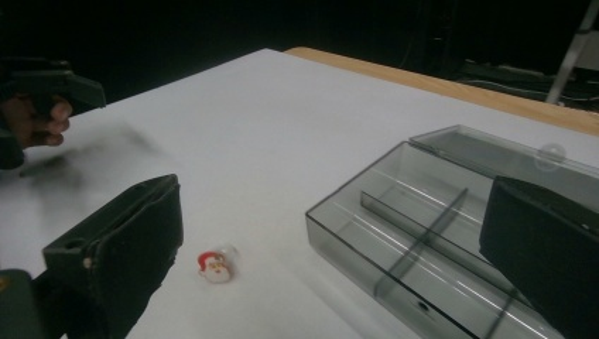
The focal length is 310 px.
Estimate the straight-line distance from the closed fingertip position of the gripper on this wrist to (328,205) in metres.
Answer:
0.117

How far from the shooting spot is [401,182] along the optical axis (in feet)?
0.949

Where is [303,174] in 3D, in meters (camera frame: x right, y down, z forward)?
(0.004, 0.005, 0.319)

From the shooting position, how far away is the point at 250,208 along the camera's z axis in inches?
11.24

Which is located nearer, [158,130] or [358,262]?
[358,262]

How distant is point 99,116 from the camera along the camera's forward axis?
1.560ft

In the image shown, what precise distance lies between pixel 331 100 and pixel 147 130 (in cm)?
26.1

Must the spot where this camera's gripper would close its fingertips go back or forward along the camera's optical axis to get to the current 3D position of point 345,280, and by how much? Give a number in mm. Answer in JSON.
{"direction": "forward", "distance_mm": 107}

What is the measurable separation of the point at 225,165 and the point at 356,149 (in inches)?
5.81

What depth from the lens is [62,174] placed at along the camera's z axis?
35.8 cm

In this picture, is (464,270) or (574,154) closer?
(464,270)

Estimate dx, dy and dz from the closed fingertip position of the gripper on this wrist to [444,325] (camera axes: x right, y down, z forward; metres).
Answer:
(0.064, 0.072, 0.041)

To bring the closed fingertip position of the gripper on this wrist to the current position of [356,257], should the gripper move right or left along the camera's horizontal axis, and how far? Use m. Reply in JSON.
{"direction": "right", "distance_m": 0.026}

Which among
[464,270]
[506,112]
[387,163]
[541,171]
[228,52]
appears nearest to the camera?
[464,270]

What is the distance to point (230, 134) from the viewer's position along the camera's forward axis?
0.394m

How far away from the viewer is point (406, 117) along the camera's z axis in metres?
0.388

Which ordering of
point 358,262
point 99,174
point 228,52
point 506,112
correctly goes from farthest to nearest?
1. point 228,52
2. point 506,112
3. point 99,174
4. point 358,262

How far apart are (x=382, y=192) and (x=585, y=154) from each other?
0.211 m

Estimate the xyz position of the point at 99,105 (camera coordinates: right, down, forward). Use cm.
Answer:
(-20.9, -6.7, 32.0)

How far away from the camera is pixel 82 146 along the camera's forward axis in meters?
0.405

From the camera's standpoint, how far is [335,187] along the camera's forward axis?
299 millimetres

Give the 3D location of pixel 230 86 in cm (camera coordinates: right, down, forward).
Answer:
(-11.5, -14.0, 52.1)

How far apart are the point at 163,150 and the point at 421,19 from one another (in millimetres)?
1402

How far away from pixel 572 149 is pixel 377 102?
0.717ft

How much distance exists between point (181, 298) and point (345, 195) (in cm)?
14.2

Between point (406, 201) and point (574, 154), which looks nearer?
point (406, 201)

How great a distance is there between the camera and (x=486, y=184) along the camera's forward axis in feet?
0.759
